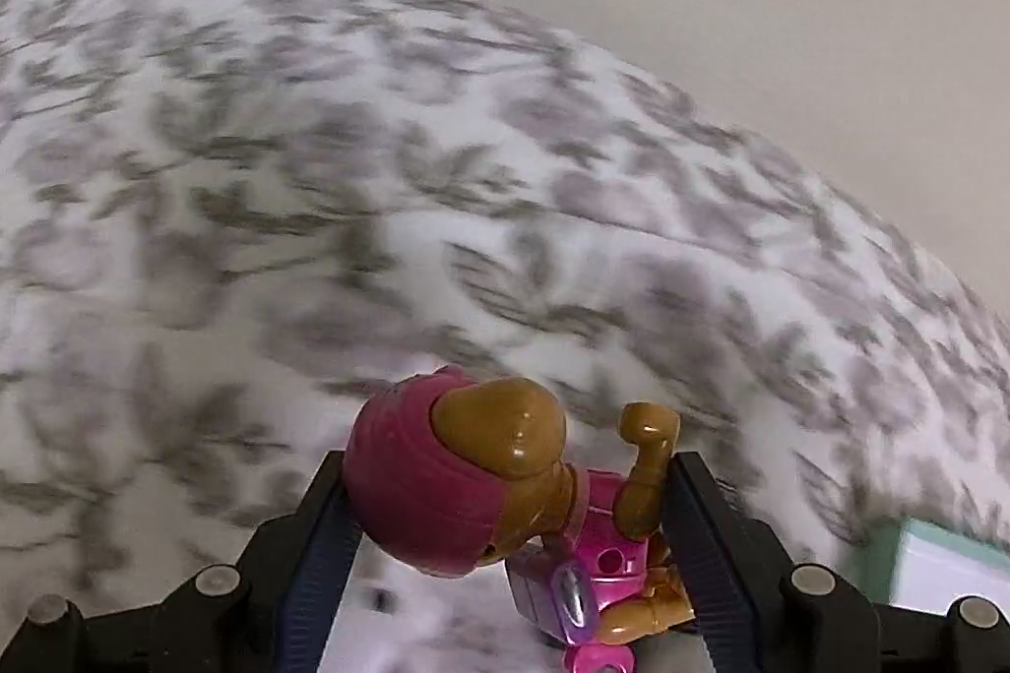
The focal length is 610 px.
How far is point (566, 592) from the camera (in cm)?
9.5
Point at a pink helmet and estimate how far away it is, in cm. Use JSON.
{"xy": [420, 501], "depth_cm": 8.9}
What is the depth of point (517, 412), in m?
0.092
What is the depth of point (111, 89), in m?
0.303
